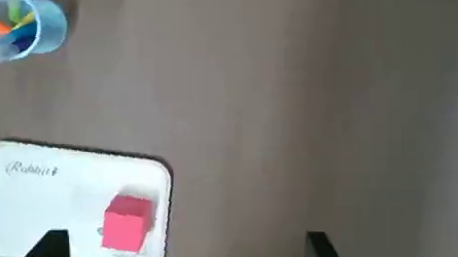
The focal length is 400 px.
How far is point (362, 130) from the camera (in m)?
0.62
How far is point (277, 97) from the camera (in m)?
0.62
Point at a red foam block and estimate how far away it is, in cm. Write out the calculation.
Position in the image: (129, 224)
Opposite edges: (122, 251), (132, 196)
Size in the image = √((132 − 122)² + (251 − 196)²) = 56 px
True size ≈ 8.6 cm
Distance = focal length × true size ÷ size in the image = 400 × 8.6 ÷ 56 = 61.4 cm
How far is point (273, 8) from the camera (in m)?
0.59
